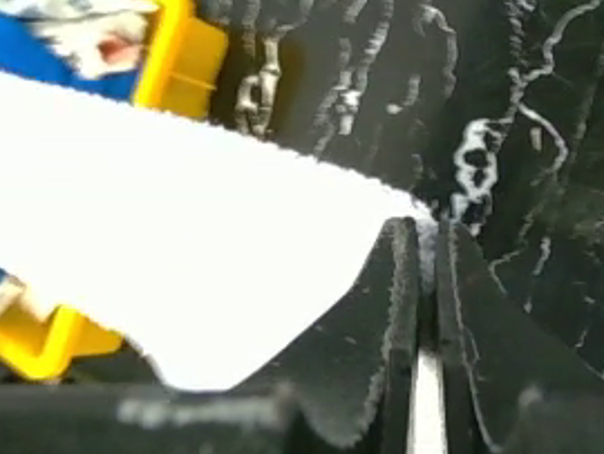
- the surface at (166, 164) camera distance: 20.6 cm
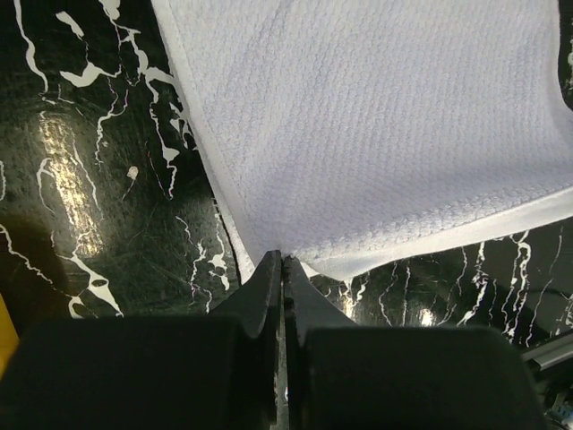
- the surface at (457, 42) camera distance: 20.2 cm
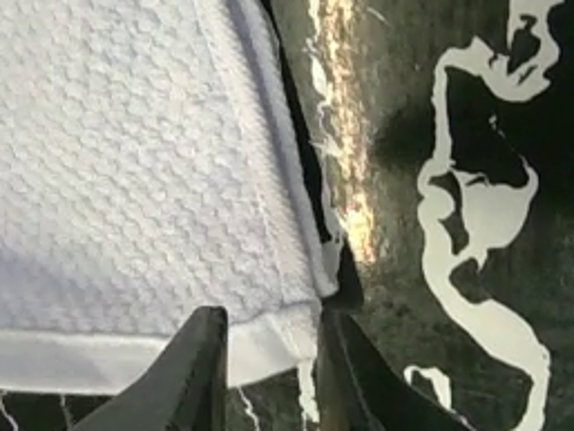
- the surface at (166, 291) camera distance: 19.8 cm
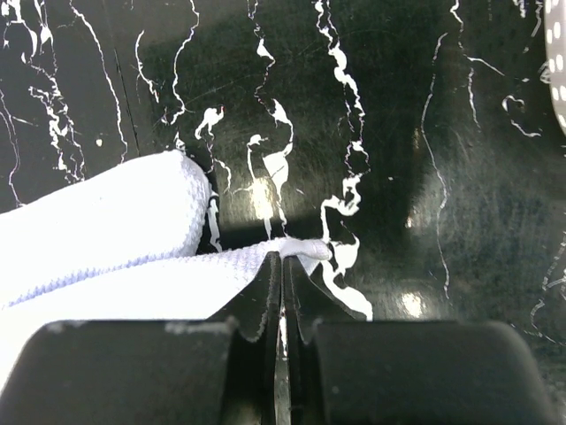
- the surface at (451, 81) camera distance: 16.3 cm
